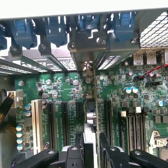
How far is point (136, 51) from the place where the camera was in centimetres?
9.9

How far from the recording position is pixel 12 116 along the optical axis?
198 millimetres

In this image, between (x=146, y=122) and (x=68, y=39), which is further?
(x=146, y=122)

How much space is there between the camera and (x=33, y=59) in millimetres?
114

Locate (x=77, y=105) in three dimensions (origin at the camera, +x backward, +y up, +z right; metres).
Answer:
(-0.196, -0.030, -0.009)

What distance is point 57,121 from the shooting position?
7.96 inches

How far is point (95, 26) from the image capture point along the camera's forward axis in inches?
3.49

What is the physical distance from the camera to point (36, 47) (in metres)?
0.10

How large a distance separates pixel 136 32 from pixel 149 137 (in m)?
0.17

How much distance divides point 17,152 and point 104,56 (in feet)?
0.63

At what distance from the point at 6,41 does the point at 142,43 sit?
0.438 feet

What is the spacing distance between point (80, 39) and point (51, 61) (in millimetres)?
40

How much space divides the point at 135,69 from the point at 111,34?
125 mm

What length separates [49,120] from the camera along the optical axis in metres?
0.20

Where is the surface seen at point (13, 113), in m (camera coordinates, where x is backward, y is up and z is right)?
(-0.201, -0.044, -0.105)

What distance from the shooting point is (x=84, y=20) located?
0.09 meters

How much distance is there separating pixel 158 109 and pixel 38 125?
0.571 feet

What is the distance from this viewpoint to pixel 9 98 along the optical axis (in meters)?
0.16

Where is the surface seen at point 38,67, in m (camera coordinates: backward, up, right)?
(-0.155, 0.019, -0.051)

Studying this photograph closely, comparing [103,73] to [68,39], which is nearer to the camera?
[68,39]
